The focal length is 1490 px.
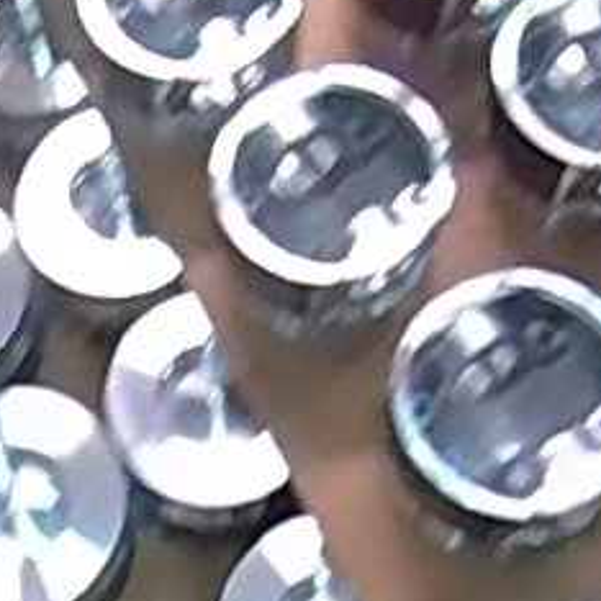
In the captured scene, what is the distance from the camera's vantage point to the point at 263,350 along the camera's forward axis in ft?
2.592

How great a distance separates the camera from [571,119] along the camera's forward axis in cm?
81.0

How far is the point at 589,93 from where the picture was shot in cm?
80.4

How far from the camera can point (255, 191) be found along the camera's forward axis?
0.752 m

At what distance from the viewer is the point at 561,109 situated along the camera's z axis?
0.815 m

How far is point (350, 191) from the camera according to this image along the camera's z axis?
0.760 meters

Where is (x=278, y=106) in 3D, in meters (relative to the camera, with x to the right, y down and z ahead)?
(-0.011, -0.097, 0.746)

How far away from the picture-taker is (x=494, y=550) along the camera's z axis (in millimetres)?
738

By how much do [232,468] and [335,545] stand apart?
0.065 metres

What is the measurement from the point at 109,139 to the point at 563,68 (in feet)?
0.828

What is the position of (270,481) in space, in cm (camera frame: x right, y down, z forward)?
(-1.6, 9.1, 77.2)

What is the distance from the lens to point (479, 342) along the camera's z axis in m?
0.711

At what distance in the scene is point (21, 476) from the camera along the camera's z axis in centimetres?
78.6

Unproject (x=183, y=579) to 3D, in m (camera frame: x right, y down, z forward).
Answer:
(-0.065, 0.154, 0.844)
